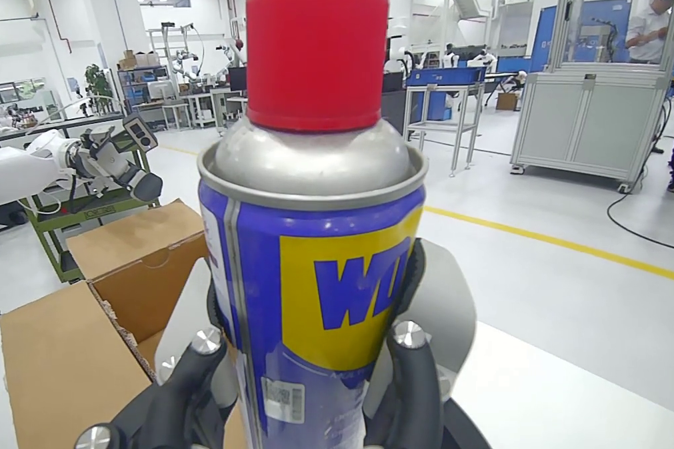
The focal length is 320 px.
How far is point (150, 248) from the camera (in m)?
0.546
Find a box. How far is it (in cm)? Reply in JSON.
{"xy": [80, 348], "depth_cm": 35.4}
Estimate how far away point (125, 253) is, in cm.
53.3
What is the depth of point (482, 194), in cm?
269.4
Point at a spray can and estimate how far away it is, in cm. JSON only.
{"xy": [314, 192], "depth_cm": 6.9}
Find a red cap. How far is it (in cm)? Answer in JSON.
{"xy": [317, 38], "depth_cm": 6.1}
